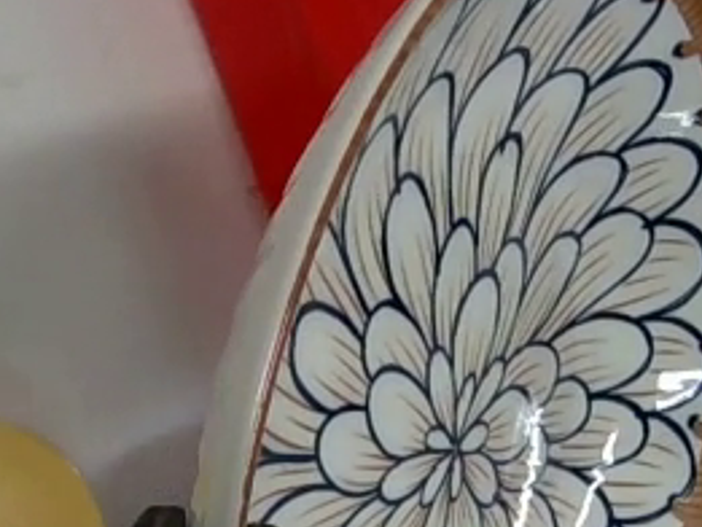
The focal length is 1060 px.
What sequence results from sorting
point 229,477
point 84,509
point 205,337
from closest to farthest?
point 229,477 → point 84,509 → point 205,337

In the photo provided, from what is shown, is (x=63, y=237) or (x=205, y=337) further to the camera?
(x=205, y=337)

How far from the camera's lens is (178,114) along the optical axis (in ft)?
1.390

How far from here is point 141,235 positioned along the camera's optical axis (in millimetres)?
402

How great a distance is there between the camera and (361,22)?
49.9 cm

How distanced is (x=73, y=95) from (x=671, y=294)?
0.234 meters

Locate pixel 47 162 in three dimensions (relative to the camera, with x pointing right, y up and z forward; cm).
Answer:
(-10.9, 3.6, 38.0)

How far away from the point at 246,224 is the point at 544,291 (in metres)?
0.229

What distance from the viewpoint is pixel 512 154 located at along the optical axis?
0.203 m

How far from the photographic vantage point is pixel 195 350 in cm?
40.9

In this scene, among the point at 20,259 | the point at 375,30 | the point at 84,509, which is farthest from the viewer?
the point at 375,30

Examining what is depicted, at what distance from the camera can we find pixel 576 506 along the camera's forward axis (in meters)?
0.247

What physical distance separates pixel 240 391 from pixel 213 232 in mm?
305

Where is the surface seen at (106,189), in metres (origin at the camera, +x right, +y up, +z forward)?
(-0.091, 0.027, 0.395)

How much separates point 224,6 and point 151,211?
0.269ft

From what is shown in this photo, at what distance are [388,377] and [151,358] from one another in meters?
0.226

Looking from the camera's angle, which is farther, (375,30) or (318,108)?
(375,30)

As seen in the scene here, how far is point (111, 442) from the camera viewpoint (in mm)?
377

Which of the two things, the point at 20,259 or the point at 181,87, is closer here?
the point at 20,259

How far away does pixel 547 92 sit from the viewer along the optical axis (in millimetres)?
206

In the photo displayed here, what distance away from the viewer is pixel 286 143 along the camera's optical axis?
41.3 centimetres

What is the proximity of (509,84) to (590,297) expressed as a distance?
62 mm

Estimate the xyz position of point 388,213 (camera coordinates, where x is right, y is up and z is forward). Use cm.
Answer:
(0.6, 0.8, 17.7)
